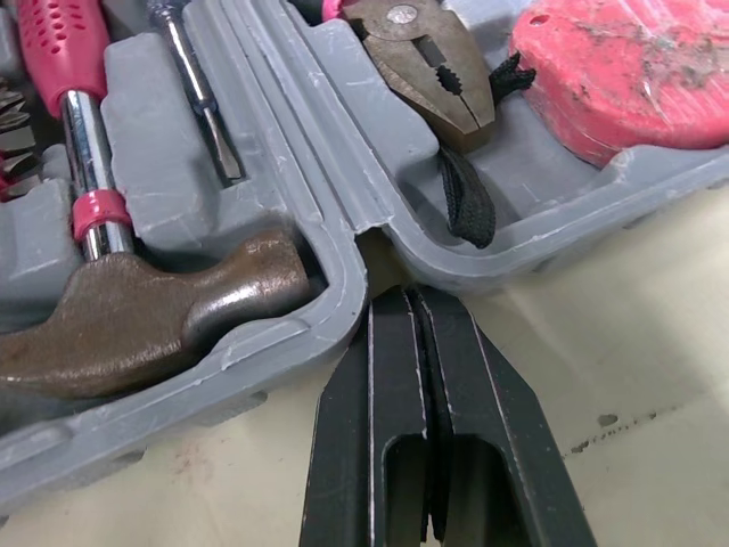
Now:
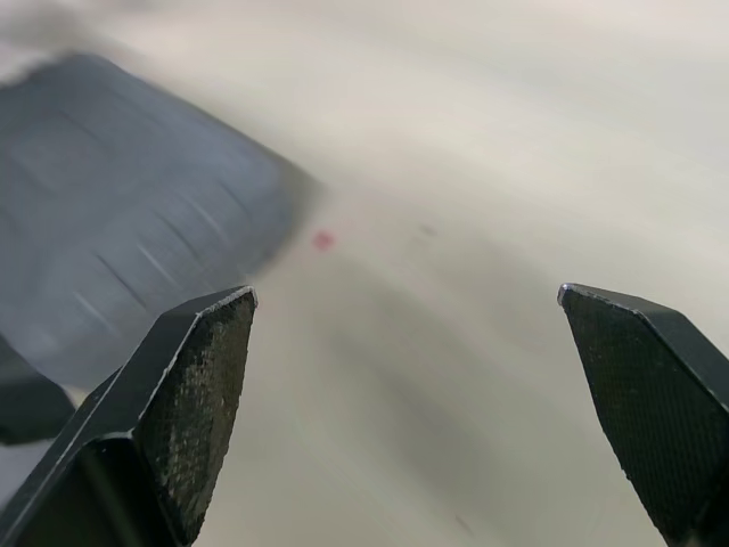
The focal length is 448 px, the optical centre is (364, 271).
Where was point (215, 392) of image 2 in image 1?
on the gripper
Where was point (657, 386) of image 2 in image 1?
on the gripper
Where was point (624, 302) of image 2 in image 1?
on the gripper
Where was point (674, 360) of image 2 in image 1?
on the gripper
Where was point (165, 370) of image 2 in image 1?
on the gripper
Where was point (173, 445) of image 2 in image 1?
on the gripper
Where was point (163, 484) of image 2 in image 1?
on the gripper
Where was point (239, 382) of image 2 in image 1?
on the gripper
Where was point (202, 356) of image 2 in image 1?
on the gripper
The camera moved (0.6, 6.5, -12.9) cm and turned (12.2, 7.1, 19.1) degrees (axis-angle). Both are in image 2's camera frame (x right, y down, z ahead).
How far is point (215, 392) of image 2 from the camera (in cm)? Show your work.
In image 1: it moves with the camera, so can't triangulate
Depth: about 7.5 cm
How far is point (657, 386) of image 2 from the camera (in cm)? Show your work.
In image 1: it moves with the camera, so can't triangulate
Depth: about 6.7 cm
